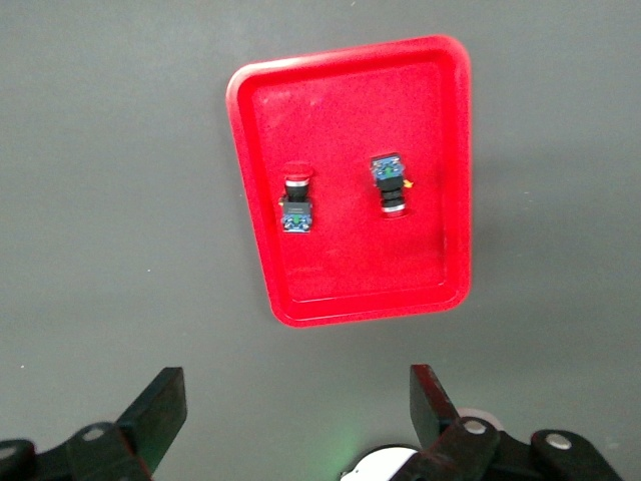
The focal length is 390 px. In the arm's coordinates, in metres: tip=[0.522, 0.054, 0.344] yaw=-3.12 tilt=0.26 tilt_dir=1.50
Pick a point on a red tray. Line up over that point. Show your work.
Red tray: at (331, 110)
Where the gripper would land: (321, 200)
Offset right in the image: about 0.014 m
Offset up in the image: about 0.108 m
Image right, in the arm's axes = (cos(yaw), sin(yaw)) = (cos(-3.12), sin(-3.12)) = (-1.000, -0.022)
Image up, in the arm's axes = (-sin(yaw), cos(yaw)) = (0.022, -1.000)
Move = offset right * image right + offset up * image up = 0.014 * (-1.000, -0.022) + 0.108 * (0.022, -1.000) = (-0.012, -0.108) m
Target = tip + move = (0.522, 0.054) + (-0.012, -0.108) = (0.510, -0.054) m
Distance to move = sqrt((-0.012)^2 + (-0.108)^2) = 0.109 m
Lined up already (within 0.02 m)? 0.109 >= 0.02, so no
